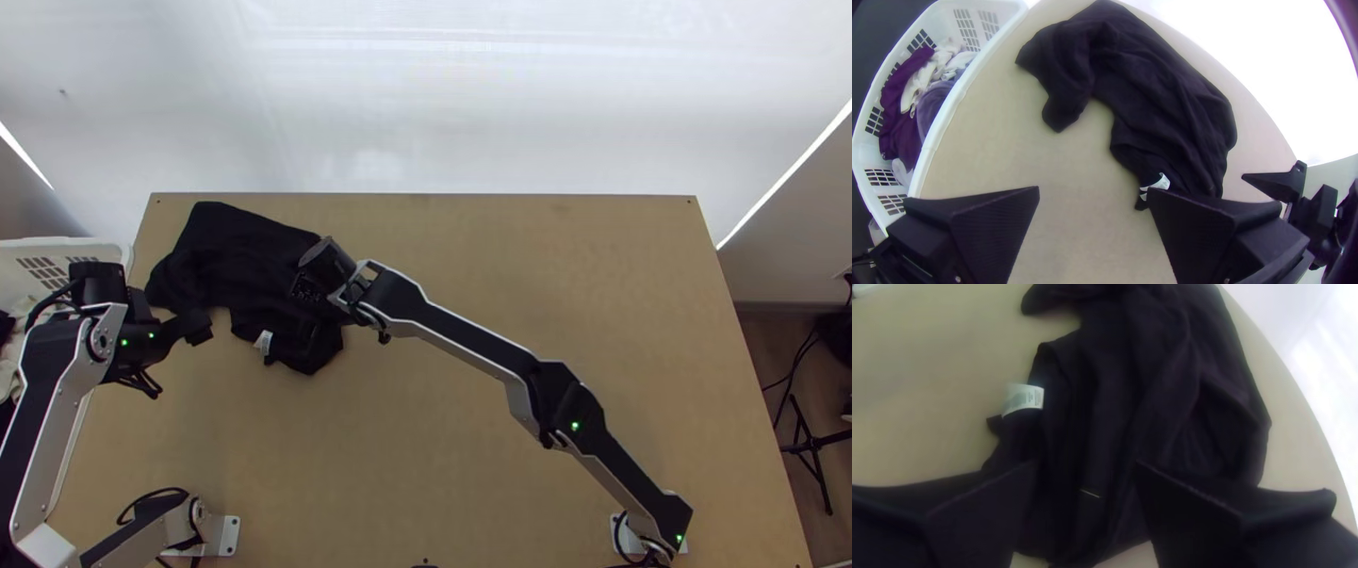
I want to know how far point [945, 357] is from the camera.
A) 14 cm
B) 8 cm
C) 41 cm
D) 24 cm

D

Can you tell how far the shirt at pixel [1141, 379] is from the camera?
A) 21 cm
B) 11 cm

A

Is point [1136, 400] more than 50 cm from where the picture was taken?
A) No
B) Yes

A

which is deeper point [1161, 397] or point [893, 353]
A) point [893, 353]
B) point [1161, 397]

A

Out of point [971, 390] and point [1293, 387], which is closer in?
A) point [971, 390]
B) point [1293, 387]

A

I'm wondering how far the shirt at pixel [1141, 379] is from point [945, 357].
A) 21 cm
B) 31 cm
C) 66 cm
D) 45 cm

A

is the camera less than 49 cm away from point [1018, 316]
A) Yes
B) No

A

